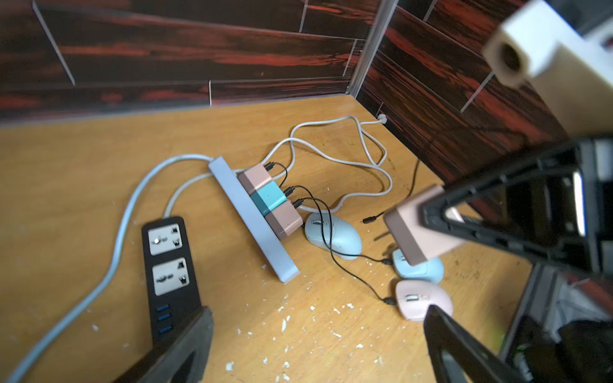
Q1. Robot, is the grey power strip at (271, 246) under 10 centimetres from your finger tips?
A1. No

